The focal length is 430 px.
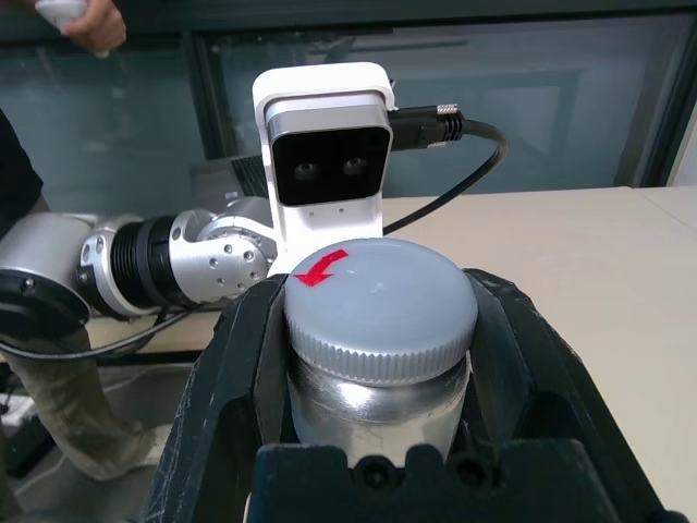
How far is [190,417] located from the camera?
7.5cm

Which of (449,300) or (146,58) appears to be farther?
(146,58)

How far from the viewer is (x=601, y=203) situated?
2.266ft

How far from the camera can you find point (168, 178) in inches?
40.67

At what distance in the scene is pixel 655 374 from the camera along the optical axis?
0.36 meters

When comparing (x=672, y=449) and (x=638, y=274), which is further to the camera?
(x=638, y=274)

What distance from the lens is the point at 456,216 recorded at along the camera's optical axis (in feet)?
2.23

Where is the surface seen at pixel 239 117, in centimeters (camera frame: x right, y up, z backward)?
(-22.4, 32.0, -94.8)

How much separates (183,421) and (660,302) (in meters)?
0.53

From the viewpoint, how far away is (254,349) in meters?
0.09

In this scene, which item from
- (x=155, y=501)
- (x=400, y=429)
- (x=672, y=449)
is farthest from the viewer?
(x=672, y=449)

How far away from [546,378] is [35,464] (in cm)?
120.9

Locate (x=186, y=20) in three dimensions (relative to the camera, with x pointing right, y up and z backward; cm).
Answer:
(-29.0, 45.8, -80.5)

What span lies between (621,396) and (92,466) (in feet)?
3.17

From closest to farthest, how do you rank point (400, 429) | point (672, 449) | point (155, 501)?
point (155, 501), point (400, 429), point (672, 449)

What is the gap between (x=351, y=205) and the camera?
0.689 feet

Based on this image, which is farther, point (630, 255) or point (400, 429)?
point (630, 255)

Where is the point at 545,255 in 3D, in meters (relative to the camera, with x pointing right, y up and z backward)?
(0.268, 0.007, -0.553)

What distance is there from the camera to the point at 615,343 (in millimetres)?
401

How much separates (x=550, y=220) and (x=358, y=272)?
0.62 metres

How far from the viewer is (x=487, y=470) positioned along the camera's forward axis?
0.196ft

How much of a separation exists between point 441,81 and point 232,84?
1.506ft

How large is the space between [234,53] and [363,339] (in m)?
0.93
